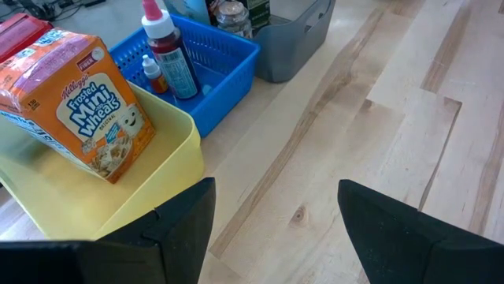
Q1. The blue basket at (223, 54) — how much sideways and how much up or down to line up? Roughly is fine. Spell it out.
A1. five centimetres to the left and five centimetres up

Q2. Please say distance from gripper finger tip until the yellow tray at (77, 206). Roughly is fine. Spell it out.
A2. twenty-three centimetres

Q3. I need the approach-axis distance from the fingertips to the blue basket. Roughly is fine. Spell it out.
A3. twenty-two centimetres

